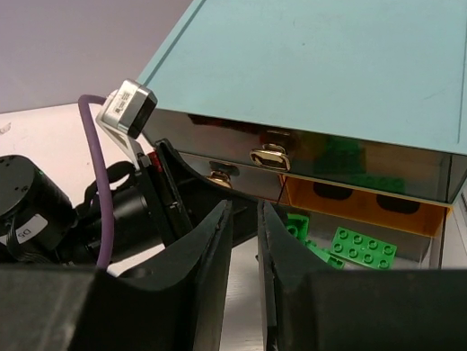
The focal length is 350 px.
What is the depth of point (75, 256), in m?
0.27
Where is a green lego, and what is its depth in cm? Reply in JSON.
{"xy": [356, 247], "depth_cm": 37.4}
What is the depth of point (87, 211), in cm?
27.9
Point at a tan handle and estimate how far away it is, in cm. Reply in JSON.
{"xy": [272, 157], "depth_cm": 33.0}
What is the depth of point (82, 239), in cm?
27.2
